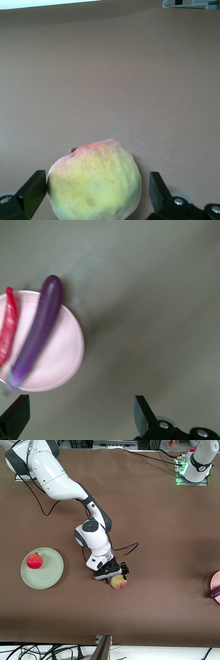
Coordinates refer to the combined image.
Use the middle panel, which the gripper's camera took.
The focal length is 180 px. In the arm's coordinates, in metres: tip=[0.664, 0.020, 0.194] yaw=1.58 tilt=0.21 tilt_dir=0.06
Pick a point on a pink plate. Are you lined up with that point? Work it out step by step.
Pink plate: at (60, 357)
Going straight down, the gripper lands at: (87, 332)
Offset right in the image ~ -0.057 m
Offset up in the image ~ -0.049 m
Image right, in the arm's axes = (cos(yaw), sin(yaw)) = (cos(1.58), sin(1.58)) = (-0.009, 1.000)
Image up, in the arm's axes = (-sin(yaw), cos(yaw)) = (-1.000, -0.009)
Move = offset right * image right + offset up * image up = -0.057 * (-0.009, 1.000) + (-0.049) * (-1.000, -0.009) = (0.050, -0.057) m
New position = tip + move = (0.664, 0.020) + (0.050, -0.057) = (0.714, -0.037) m
Distance to move = sqrt(0.050**2 + (-0.057)**2) = 0.076 m
Lined up (within 0.02 m)? 0.076 >= 0.02, so no
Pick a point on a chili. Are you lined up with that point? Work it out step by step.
Chili: at (5, 334)
Going straight down, the gripper lands at: (87, 332)
Offset right in the image ~ -0.152 m
Offset up in the image ~ 0.010 m
Image right, in the arm's axes = (cos(yaw), sin(yaw)) = (cos(1.58), sin(1.58)) = (-0.009, 1.000)
Image up, in the arm's axes = (-sin(yaw), cos(yaw)) = (-1.000, -0.009)
Move = offset right * image right + offset up * image up = -0.152 * (-0.009, 1.000) + 0.010 * (-1.000, -0.009) = (-0.009, -0.152) m
New position = tip + move = (0.664, 0.020) + (-0.009, -0.152) = (0.655, -0.132) m
Distance to move = sqrt((-0.009)**2 + (-0.152)**2) = 0.152 m
Lined up (within 0.02 m)? 0.152 >= 0.02, so no
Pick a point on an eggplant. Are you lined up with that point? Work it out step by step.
Eggplant: at (37, 334)
Going straight down, the gripper lands at: (87, 332)
Offset right in the image ~ -0.086 m
Offset up in the image ~ 0.014 m
Image right, in the arm's axes = (cos(yaw), sin(yaw)) = (cos(1.58), sin(1.58)) = (-0.009, 1.000)
Image up, in the arm's axes = (-sin(yaw), cos(yaw)) = (-1.000, -0.009)
Move = offset right * image right + offset up * image up = -0.086 * (-0.009, 1.000) + 0.014 * (-1.000, -0.009) = (-0.013, -0.086) m
New position = tip + move = (0.664, 0.020) + (-0.013, -0.086) = (0.651, -0.066) m
Distance to move = sqrt((-0.013)**2 + (-0.086)**2) = 0.087 m
Lined up (within 0.02 m)? 0.087 >= 0.02, so no
